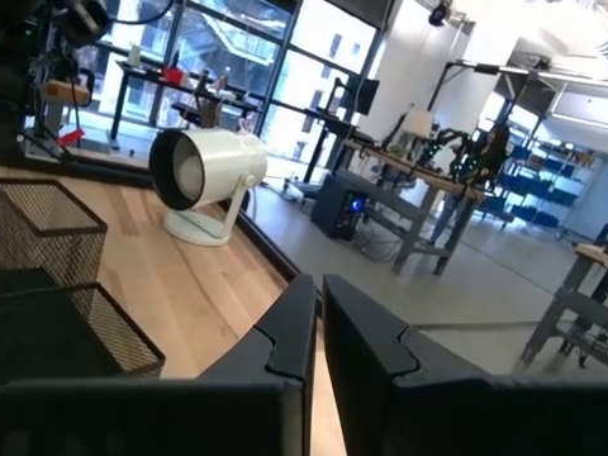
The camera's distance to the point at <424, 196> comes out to 3.4 m.
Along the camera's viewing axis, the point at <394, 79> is 4.7 m out.
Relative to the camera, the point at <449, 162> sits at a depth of 3.6 m.
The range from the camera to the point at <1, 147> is 0.6 m.
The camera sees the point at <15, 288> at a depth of 0.3 m.
